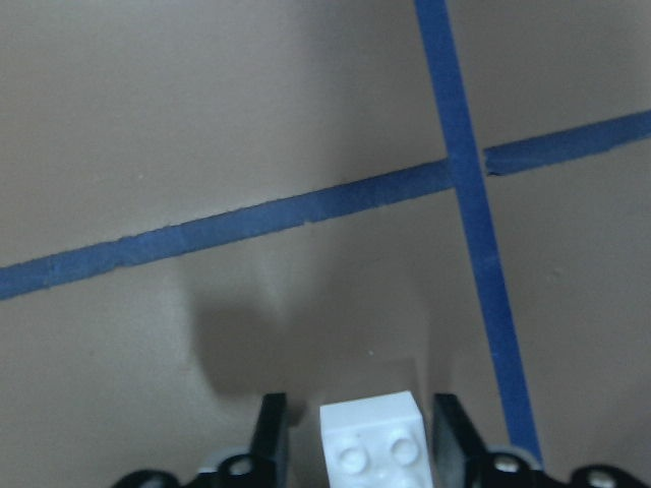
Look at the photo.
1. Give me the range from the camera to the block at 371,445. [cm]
14.6cm.
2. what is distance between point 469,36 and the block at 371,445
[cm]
13.5cm.
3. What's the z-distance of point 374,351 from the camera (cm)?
16.3cm.
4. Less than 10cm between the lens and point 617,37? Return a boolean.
False
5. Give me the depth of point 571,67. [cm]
15.5cm.
